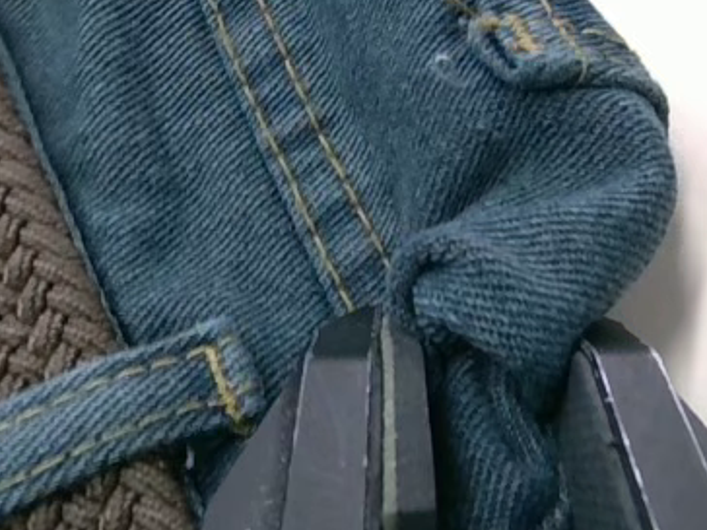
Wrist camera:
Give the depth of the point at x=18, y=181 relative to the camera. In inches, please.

Looks like 4.4 inches.

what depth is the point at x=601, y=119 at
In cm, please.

The depth is 8.8 centimeters.

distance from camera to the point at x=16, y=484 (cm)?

8.8 centimeters.

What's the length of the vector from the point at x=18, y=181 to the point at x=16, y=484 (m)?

The distance is about 0.044 meters.

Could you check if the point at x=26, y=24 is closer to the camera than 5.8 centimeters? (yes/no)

no

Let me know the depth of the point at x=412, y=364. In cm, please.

The point at x=412, y=364 sits about 7.7 centimeters away.

